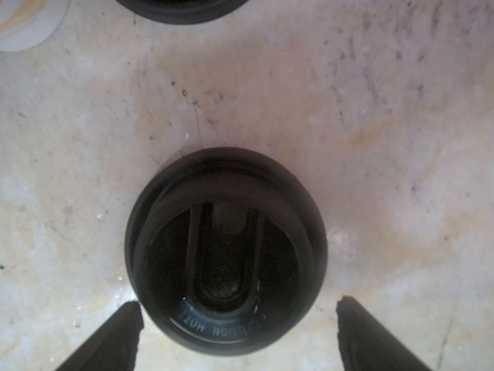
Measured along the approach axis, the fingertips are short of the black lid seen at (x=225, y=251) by 2 cm.
